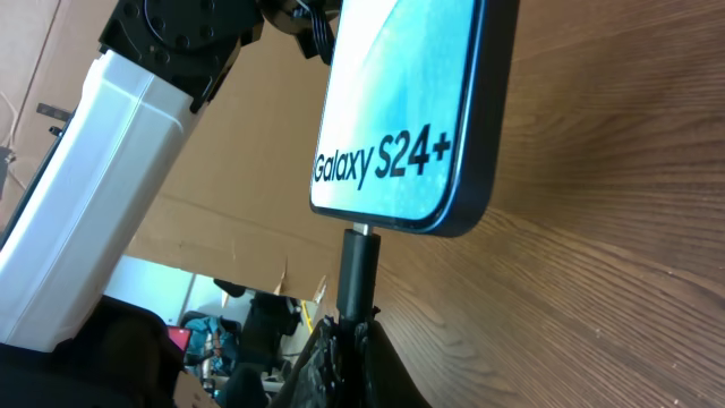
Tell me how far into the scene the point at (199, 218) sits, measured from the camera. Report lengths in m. 0.783 m
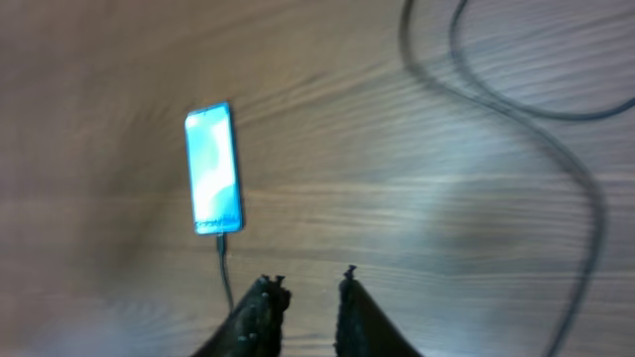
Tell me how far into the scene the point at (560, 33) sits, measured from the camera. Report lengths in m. 0.264 m
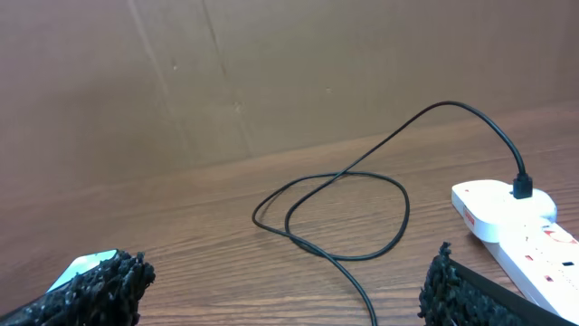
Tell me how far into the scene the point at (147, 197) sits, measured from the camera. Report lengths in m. 0.602 m
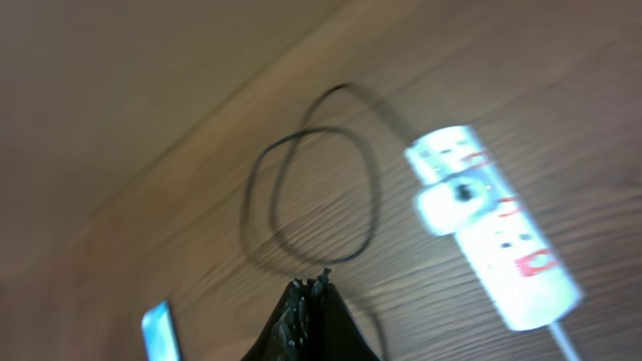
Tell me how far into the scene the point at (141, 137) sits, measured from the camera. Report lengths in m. 0.583 m
